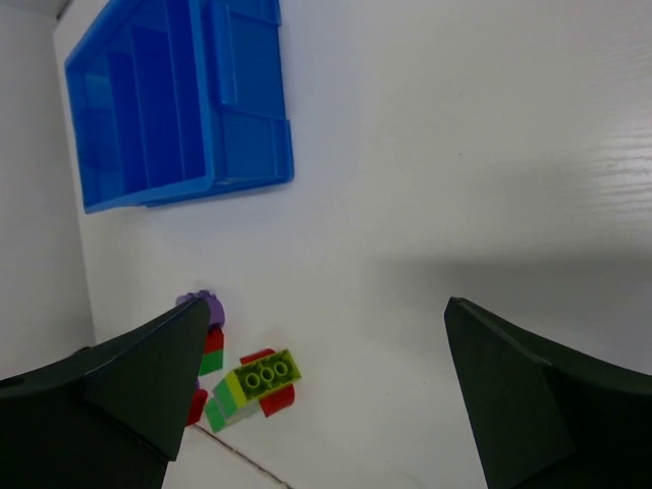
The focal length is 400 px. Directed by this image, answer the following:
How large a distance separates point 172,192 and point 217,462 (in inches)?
14.78

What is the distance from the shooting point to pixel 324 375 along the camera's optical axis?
36.2 centimetres

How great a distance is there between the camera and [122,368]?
0.288 ft

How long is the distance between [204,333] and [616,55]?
22.3 cm

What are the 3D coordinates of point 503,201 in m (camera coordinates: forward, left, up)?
(0.233, -0.099, 0.028)

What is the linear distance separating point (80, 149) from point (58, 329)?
58.8cm

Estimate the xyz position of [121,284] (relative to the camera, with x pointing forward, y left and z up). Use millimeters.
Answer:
(719, 383, -64)

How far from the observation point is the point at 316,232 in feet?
1.138

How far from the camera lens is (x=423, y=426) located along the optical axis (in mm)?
293

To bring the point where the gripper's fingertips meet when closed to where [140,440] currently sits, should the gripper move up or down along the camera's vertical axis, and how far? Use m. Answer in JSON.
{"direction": "down", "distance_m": 0.024}

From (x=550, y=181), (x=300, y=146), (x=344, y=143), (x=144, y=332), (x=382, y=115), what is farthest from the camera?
(x=300, y=146)

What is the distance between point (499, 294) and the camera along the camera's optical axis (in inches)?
9.49

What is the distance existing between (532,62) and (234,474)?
52.3 cm

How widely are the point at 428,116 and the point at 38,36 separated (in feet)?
3.285

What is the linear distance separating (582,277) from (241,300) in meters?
0.332

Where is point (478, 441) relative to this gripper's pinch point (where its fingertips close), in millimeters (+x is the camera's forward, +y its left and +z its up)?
(-30, -46, -36)

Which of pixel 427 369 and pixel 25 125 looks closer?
pixel 427 369

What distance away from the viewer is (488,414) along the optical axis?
11.1 cm

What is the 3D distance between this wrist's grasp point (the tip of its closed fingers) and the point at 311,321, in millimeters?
221

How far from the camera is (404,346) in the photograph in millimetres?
295

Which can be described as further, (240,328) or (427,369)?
(240,328)

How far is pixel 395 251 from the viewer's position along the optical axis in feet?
0.954

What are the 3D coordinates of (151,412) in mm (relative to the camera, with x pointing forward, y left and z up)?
(101, 47, -42)

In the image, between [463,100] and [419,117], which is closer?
[463,100]

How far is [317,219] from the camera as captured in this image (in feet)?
1.128

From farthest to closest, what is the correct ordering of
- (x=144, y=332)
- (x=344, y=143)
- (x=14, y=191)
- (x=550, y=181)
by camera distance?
(x=14, y=191)
(x=344, y=143)
(x=550, y=181)
(x=144, y=332)

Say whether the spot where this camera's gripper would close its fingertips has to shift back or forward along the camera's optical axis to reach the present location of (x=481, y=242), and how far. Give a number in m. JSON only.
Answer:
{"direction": "forward", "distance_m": 0.096}
